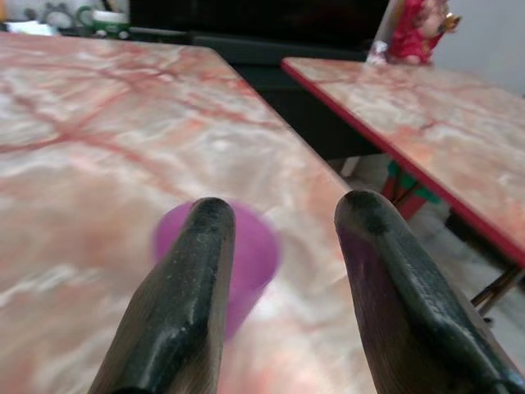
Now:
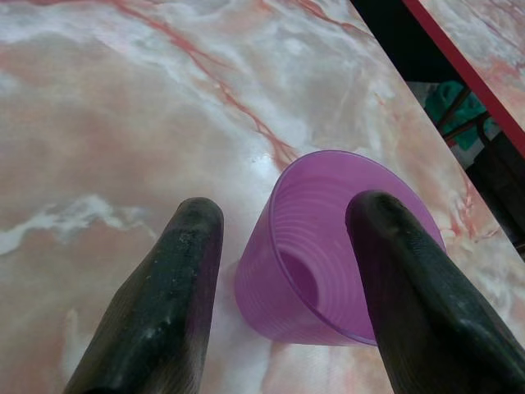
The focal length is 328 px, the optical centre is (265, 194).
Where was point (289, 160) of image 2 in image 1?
hidden
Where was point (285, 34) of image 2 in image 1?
[213, 138]
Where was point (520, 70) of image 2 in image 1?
[425, 130]
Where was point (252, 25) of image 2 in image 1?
[187, 136]
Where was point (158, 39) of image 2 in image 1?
[115, 157]
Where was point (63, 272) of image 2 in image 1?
[38, 317]
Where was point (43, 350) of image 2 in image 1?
[21, 370]
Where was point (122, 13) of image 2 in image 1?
[88, 145]
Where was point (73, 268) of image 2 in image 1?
[46, 313]
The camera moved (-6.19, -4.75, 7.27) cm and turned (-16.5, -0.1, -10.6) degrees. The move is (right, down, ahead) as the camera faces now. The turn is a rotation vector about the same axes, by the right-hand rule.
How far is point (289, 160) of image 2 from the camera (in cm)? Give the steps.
In image 1: hidden, so can't triangulate
Estimated depth ≈ 23.9 cm
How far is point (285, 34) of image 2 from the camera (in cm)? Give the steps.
In image 1: (213, 138)
Lens distortion: small
Without the rotation = (213, 138) rotated by (16.5, 0.1, 10.6) degrees = (230, 23)
Disparity in x = 230 − 285 = -55 px
Pixels from centre = 230 − 265 = -35 px
Depth = (focal length × move right − pixels from centre × move ahead) / disparity = (328 × (-6.19) − (-35) × 7.27) / (-55) = (-2030.32 − (-254.45)) / (-55) = -1775.87 / (-55) = 32.3 cm
